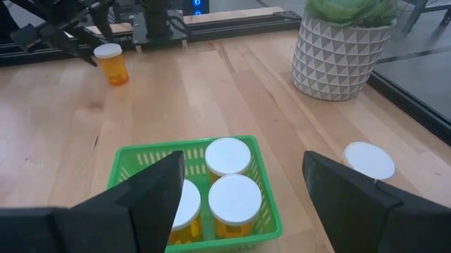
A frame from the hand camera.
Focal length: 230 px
TCP approach distance the basket at (135,157) = 0.127 meters.
TCP to the pill bottle at (108,51) along tool axis = 0.322 meters.
L/R of the pill bottle at (108,51) w.r.t. gripper = Left.
axial distance tip to the white cap at (235,193) = 0.065 meters.
the green leafy plant at (361,13) left-right relation to gripper = Right.
the basket at (135,157) offset left or right of the jaws = Left 0.108 meters.
forward gap from the jaw tips along the gripper's axis to the green leafy plant at (361,13) = 0.239 meters.
gripper-frame in-plane end effector move to the white cap at (235,193) = Left 0.001 meters, then down 0.065 meters.
